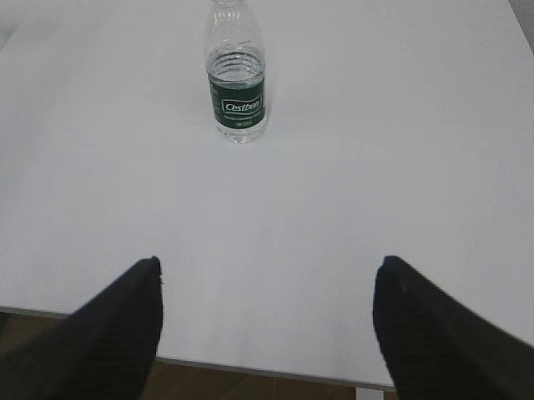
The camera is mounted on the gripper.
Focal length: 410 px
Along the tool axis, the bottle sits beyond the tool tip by 30.1 cm.
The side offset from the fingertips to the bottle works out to 2.2 cm to the left.
